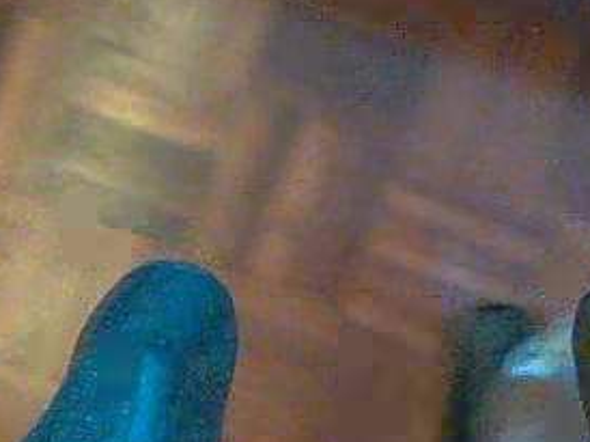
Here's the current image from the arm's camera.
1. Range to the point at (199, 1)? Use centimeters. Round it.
about 68cm
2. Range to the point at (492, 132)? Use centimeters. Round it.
about 66cm
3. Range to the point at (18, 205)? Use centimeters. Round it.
about 68cm
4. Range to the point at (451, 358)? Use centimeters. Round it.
about 65cm
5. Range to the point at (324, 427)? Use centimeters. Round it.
about 67cm
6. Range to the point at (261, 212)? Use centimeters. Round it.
about 68cm
